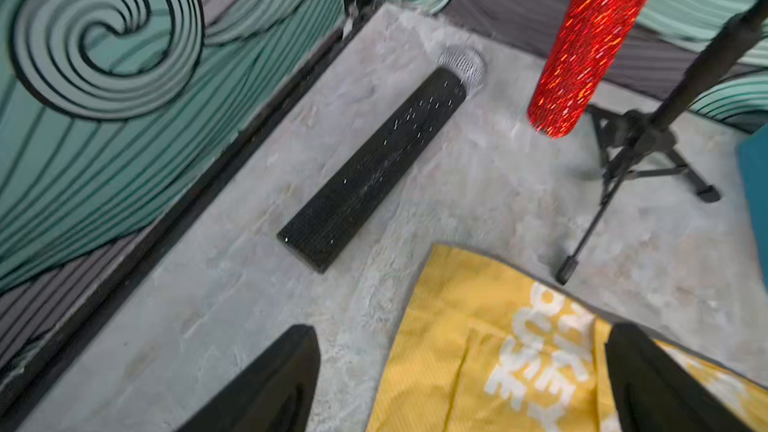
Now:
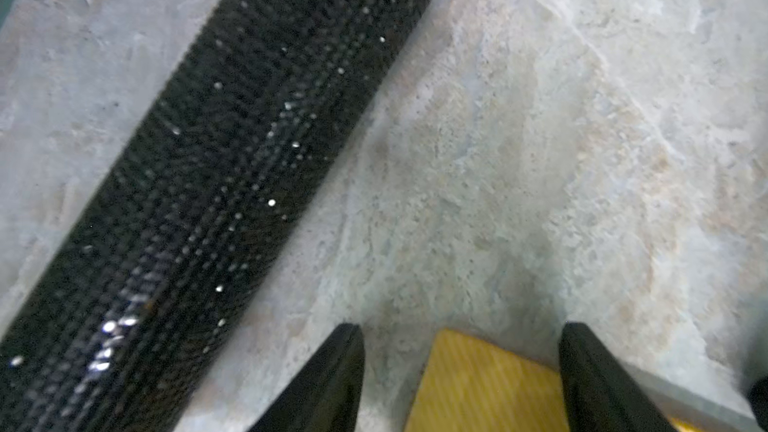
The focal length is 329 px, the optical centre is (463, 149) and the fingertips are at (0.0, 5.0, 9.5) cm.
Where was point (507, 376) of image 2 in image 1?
[460, 255]
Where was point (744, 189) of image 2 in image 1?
[548, 205]
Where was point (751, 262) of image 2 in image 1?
[552, 229]
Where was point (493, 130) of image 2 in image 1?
[456, 177]
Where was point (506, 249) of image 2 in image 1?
[460, 218]
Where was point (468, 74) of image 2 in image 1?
[448, 159]
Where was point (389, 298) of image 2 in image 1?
[415, 231]
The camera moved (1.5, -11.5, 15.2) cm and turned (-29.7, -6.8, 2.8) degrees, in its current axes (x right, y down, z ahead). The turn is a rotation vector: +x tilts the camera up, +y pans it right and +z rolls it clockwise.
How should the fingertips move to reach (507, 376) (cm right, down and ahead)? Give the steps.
Match in image 1: (460, 255)
Lens distortion: small
Without the rotation = (460, 255) rotated by (29.7, 6.8, -2.8) degrees = (500, 79)
Shift in y = 79 - 376 = -297 px
Pixels from centre = 79 - 149 = -70 px
Depth = (focal length · move down - pixels from centre · move ahead) / shift = (329 · (-11.5) - (-70) · 15.2) / (-297) = (-3783.5 - (-1064)) / (-297) = -2719.5 / (-297) = 9.2 cm
Right of the camera ≈ 1.2 cm
Down from the camera ≈ 5.9 cm
From the fingertips = (right, down, depth) - fingertips = (1.2, 5.9, 9.2) - (0.0, 5.0, 9.5) = (1.2, 0.9, -0.3) cm
Would the fingertips close on that exact spot? yes
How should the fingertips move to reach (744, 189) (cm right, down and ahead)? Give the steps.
Match in image 1: (548, 205)
Lens distortion: small
Without the rotation = (548, 205) rotated by (29.7, 6.8, -2.8) degrees = (596, 22)
Shift in y = 22 - 189 = -167 px
Pixels from centre = 22 - 149 = -127 px
Depth = (focal length · move down - pixels from centre · move ahead) / shift = (329 · (-11.5) - (-127) · 15.2) / (-167) = (-3783.5 - (-1930.4)) / (-167) = -1853.1 / (-167) = 11.1 cm
Right of the camera = (x - centre x) · depth / focal length = (744 - 463) · 11.1 / 329 = 9.5 cm
Down from the camera = (y - centre y) · depth / focal length = (189 - 149) · 11.1 / 329 = 1.3 cm
From the fingertips = (right, down, depth) - fingertips = (9.5, 1.3, 11.1) - (0.0, 5.0, 9.5) = (9.5, -3.7, 1.6) cm
Would the fingertips close on that exact spot? no
